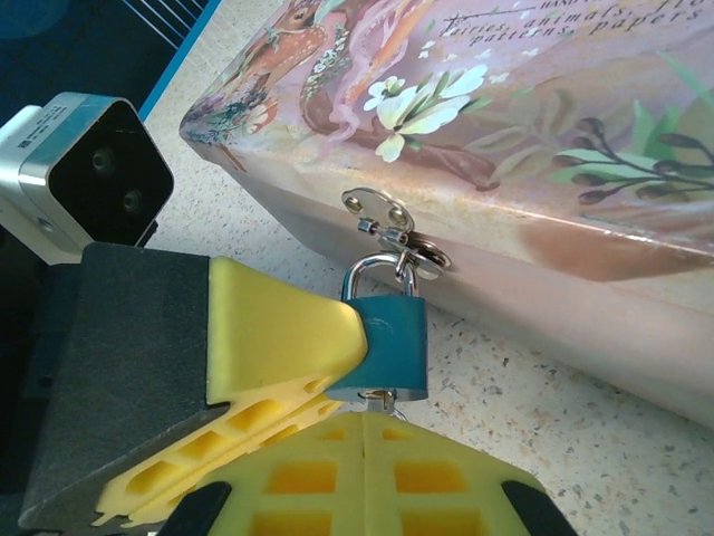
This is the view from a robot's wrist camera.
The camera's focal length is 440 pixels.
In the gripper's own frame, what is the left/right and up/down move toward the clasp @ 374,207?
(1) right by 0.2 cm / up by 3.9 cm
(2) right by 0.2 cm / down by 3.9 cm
1
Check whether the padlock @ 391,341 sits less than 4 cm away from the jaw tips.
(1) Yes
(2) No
1
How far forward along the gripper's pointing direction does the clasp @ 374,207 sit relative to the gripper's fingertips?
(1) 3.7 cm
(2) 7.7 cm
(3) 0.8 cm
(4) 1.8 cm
1
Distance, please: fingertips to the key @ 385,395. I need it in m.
0.011 m
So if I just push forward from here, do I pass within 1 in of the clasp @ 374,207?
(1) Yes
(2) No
2
